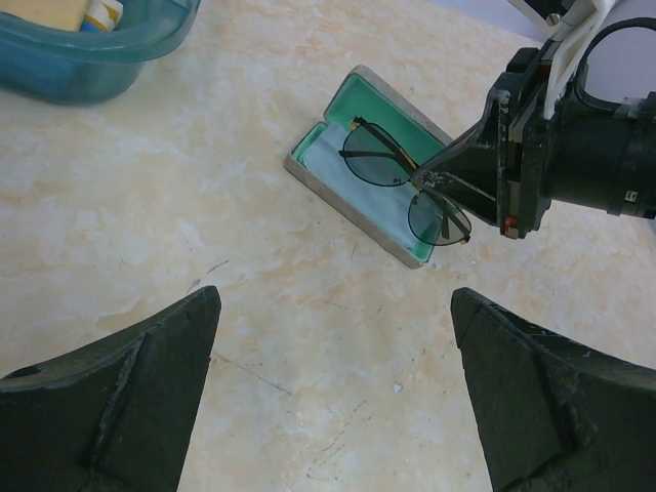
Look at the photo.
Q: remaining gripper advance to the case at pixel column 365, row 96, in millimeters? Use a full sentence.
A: The gripper's remaining advance to be level with the case at pixel column 365, row 96 is 240mm.
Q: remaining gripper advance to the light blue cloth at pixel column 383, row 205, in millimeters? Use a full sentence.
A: The gripper's remaining advance to be level with the light blue cloth at pixel column 383, row 205 is 199mm.
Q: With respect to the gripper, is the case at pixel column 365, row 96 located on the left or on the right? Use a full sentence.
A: Horizontally, the case at pixel column 365, row 96 is offset from the gripper to the right.
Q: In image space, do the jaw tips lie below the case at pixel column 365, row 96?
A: Yes.
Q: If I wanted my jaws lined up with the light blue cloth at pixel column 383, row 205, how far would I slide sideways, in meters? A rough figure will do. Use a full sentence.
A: Measured sideways from the fingers, the position of the light blue cloth at pixel column 383, row 205 is 0.05m to the right.
